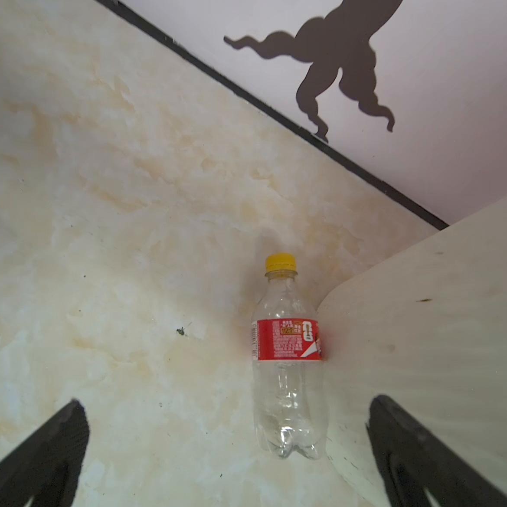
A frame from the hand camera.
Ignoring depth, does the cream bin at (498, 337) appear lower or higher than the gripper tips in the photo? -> Higher
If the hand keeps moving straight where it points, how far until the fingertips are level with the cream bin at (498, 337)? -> Roughly 3.6 cm
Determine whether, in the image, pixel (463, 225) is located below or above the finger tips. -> Above
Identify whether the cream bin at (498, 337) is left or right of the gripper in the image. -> Right
